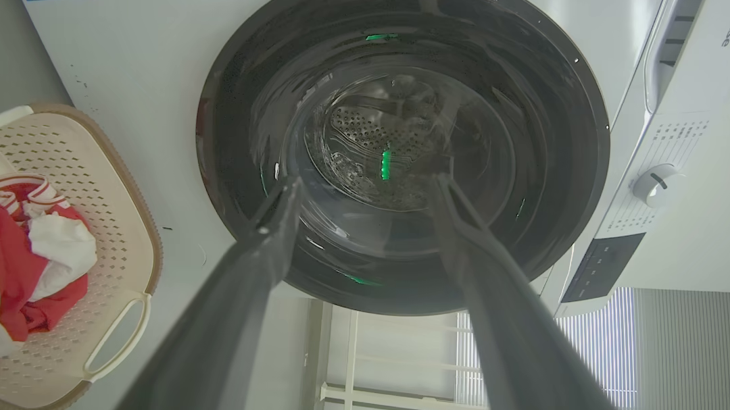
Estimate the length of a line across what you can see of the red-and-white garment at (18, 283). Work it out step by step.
Physical size ≈ 21.0 cm
Endpoints: (18, 174), (18, 347)
Size in the image = 347 − 174 = 173 px
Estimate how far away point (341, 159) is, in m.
0.508
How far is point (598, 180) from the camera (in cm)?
38.3
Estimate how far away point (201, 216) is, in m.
0.554
